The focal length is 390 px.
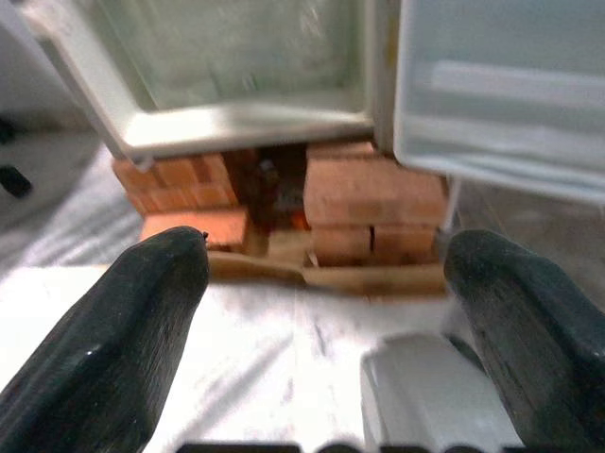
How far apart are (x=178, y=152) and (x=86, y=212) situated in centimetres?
41.6

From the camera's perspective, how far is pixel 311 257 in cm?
73.6

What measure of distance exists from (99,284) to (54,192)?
3.599ft

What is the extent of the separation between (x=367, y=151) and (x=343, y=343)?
32.1 cm

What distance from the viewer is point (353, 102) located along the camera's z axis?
0.628m

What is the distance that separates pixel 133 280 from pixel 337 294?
0.650m

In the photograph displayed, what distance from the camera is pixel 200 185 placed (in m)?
0.728

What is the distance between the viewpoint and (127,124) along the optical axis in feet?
2.099

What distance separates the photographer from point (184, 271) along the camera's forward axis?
83mm

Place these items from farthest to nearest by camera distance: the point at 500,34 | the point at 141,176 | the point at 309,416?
1. the point at 141,176
2. the point at 309,416
3. the point at 500,34

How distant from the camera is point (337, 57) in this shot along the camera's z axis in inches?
24.43

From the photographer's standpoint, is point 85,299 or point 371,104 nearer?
point 85,299

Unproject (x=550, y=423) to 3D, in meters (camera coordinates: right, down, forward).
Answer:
(0.041, 0.033, 0.064)

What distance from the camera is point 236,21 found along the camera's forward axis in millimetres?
572

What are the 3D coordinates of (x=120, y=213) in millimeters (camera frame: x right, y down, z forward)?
(-431, -32, 897)

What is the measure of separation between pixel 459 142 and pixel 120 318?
42.1 cm

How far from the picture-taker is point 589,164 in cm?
38.0

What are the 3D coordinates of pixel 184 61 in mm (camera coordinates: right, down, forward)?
(-195, -268, 621)

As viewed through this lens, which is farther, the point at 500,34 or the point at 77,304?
the point at 500,34

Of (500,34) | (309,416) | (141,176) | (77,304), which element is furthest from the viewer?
(141,176)

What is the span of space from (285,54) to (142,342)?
0.627m

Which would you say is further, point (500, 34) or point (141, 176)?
point (141, 176)

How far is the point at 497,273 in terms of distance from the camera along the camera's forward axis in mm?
77
